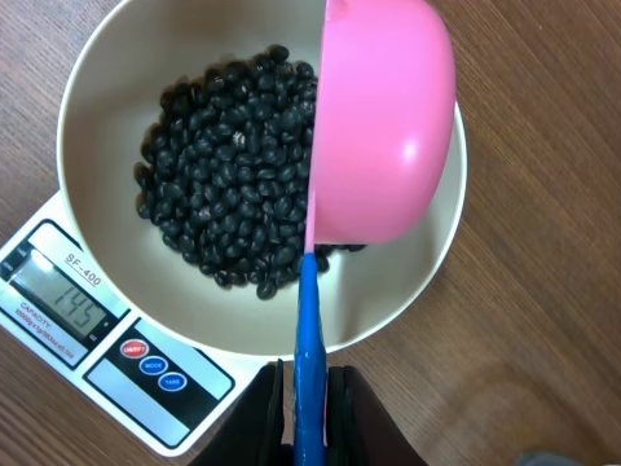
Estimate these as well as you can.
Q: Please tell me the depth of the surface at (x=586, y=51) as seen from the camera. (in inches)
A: 12.7 inches from the camera.
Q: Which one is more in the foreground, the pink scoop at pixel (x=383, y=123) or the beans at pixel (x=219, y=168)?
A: The pink scoop is closest.
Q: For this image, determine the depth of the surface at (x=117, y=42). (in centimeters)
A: 16.8 centimeters.
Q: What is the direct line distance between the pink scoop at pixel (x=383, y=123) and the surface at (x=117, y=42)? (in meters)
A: That's roughly 0.125 meters.
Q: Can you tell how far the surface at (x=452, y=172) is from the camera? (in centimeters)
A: Depth: 19.1 centimeters.
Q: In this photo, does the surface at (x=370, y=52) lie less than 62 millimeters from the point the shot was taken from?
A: no
